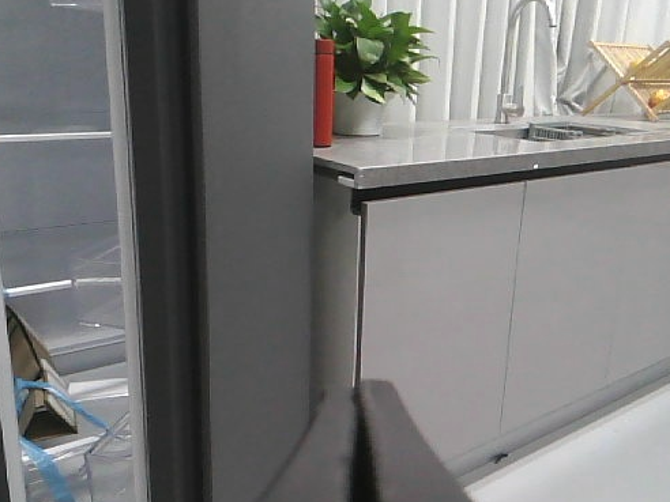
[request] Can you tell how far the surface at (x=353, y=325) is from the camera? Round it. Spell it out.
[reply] four feet
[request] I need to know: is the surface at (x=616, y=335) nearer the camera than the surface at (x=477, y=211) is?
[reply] no
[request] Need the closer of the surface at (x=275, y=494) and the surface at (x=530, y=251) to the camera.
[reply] the surface at (x=275, y=494)
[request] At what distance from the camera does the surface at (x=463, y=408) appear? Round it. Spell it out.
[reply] five feet
